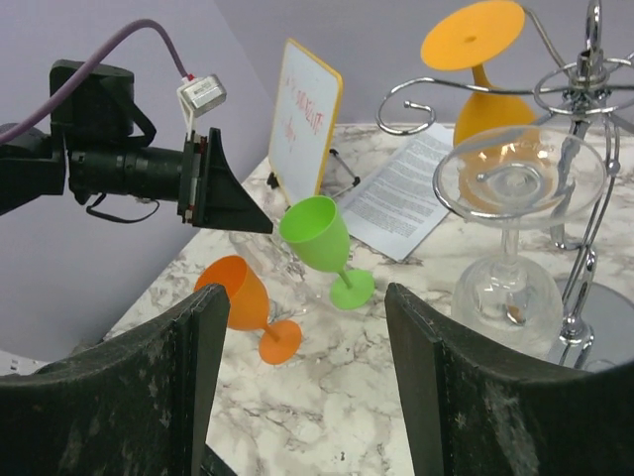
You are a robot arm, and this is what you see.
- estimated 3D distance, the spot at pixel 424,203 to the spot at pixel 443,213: 4.4 cm
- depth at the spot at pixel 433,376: 8.4 cm
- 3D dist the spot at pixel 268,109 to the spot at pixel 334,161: 31.9 cm
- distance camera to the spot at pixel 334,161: 87.0 cm
